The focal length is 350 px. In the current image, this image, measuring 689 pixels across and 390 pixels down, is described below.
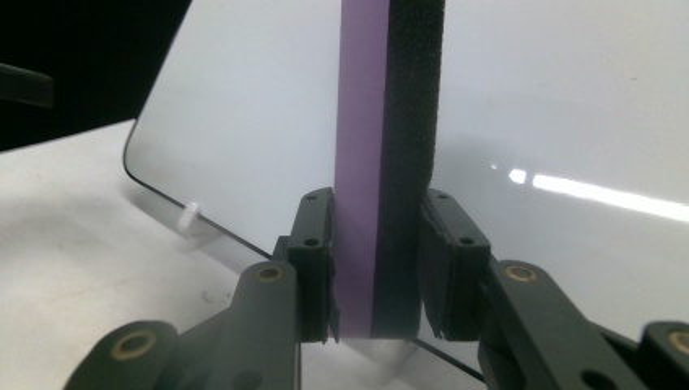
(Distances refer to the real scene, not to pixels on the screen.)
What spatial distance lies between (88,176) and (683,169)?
1.491 ft

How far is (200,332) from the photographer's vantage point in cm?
6.4

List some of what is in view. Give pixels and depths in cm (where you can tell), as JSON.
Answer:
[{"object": "purple eraser", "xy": [382, 122]}, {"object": "white whiteboard", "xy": [569, 106], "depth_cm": 16.2}]

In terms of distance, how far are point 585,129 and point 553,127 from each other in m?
0.01

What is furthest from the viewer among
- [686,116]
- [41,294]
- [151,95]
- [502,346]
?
[151,95]

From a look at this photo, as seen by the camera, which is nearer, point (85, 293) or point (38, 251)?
point (85, 293)

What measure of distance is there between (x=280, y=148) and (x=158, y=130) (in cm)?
13.8

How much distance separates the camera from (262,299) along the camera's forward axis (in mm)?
63

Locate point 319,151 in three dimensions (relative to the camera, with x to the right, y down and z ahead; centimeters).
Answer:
(-1.5, -2.6, 22.0)

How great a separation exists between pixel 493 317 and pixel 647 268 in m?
0.11

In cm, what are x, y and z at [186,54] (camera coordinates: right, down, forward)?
(-14.0, -12.5, 31.3)

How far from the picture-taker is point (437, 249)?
84 millimetres

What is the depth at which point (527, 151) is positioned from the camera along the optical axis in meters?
0.17

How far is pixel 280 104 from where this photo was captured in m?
0.24

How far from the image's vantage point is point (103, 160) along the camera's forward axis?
39.4cm

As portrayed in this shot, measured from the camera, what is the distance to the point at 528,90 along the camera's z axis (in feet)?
0.56

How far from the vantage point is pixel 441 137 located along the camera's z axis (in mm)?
187

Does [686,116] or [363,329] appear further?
[686,116]
